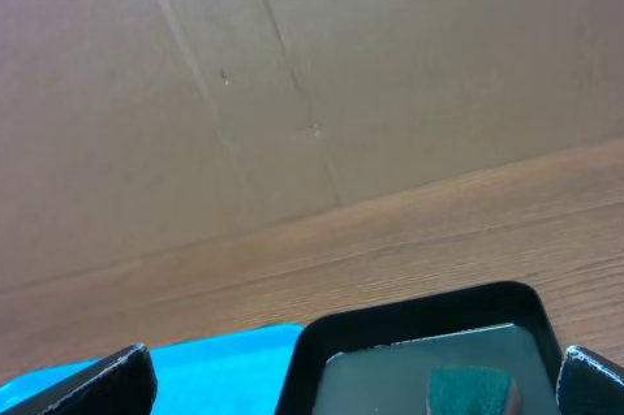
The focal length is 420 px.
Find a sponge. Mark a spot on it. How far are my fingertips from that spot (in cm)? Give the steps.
Where the fingertips would meet: pixel (353, 368), depth ≈ 9.5 cm
Sponge: pixel (469, 400), depth ≈ 25.5 cm
Ahead = object depth - fingertip depth = 25.5 - 9.5 = 16.0 cm
Right of the fingertips ≈ 7.0 cm
Down from the fingertips ≈ 7.9 cm
Distance = √(ahead² + right² + down²) = √(16.0² + 7.0² + 7.9²) = 19.2 cm
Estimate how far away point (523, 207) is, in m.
0.480
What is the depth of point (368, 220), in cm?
58.7
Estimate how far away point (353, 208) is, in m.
0.634
